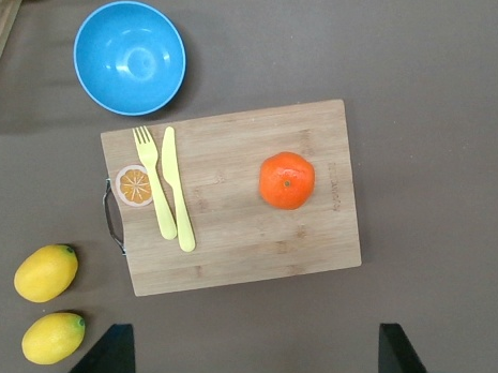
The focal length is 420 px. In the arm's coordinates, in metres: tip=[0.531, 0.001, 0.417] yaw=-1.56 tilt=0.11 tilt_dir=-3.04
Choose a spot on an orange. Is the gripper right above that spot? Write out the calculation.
Orange: at (286, 174)
Spot straight below the gripper: (272, 169)
Error right in the picture ≈ 0.017 m
Error up in the picture ≈ -0.006 m
Picture right, in the arm's axes = (cos(yaw), sin(yaw)) = (cos(-1.56), sin(-1.56)) = (0.011, -1.000)
Picture up, in the arm's axes = (-sin(yaw), cos(yaw)) = (1.000, 0.011)
Move = error right × picture right + error up × picture up = 0.017 × (0.011, -1.000) + (-0.006) × (1.000, 0.011) = (-0.006, -0.017) m
Target = tip + move = (0.531, 0.001) + (-0.006, -0.017) = (0.525, -0.016) m
Distance to move = √((-0.006)² + (-0.017)²) = 0.018 m
Lined up (within 0.02 m)? 0.018 < 0.02, so yes
